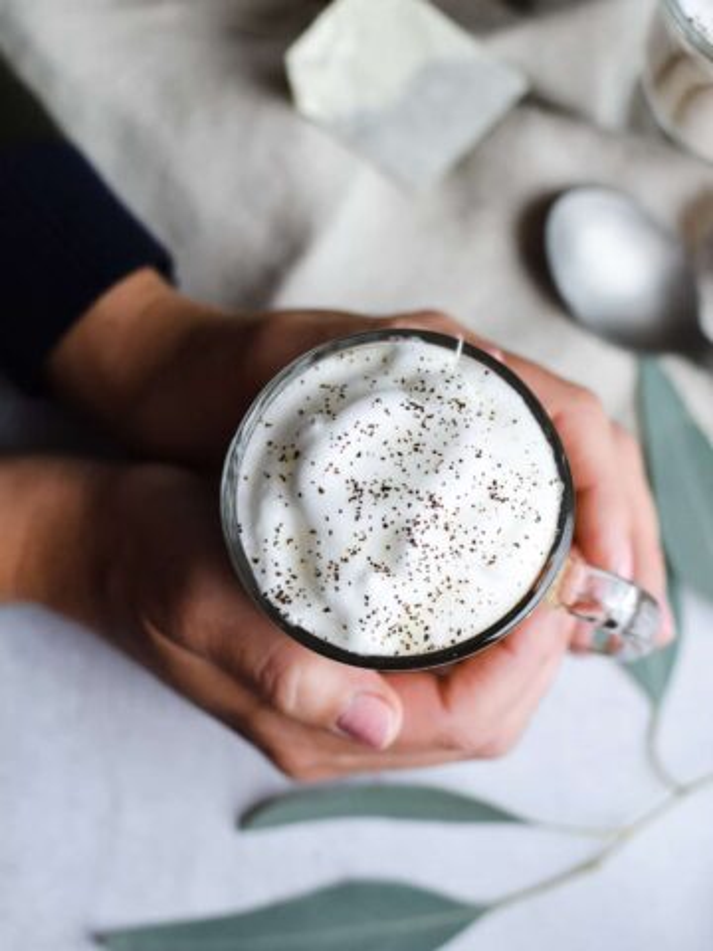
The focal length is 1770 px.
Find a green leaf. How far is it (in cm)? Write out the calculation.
Pixel: (373, 807)
Edge pixels: (242, 817), (519, 817)
Size in the image = 519 - 242 = 277 px
Physical size ~ 8.0 cm
Depth = focal length * physical size / size in the image = 1770 * 8.0 / 277 = 51.1 cm
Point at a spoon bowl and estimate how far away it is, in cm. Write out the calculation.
Pixel: (622, 272)
Edge pixels: (557, 199), (692, 349)
Size in the image = sqrt((692 - 557)**2 + (349 - 199)**2) = 202 px
Physical size ~ 6.1 cm
Depth = focal length * physical size / size in the image = 1770 * 6.1 / 202 = 53.5 cm
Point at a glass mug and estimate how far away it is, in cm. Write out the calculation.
Pixel: (553, 583)
Edge pixels: (236, 436), (656, 631)
Size in the image = sqrt((656 - 236)**2 + (631 - 436)**2) = 463 px
Physical size ~ 11.3 cm
Depth = focal length * physical size / size in the image = 1770 * 11.3 / 463 = 43.2 cm
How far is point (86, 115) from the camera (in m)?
0.557
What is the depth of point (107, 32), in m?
0.558
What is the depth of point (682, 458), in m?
0.532
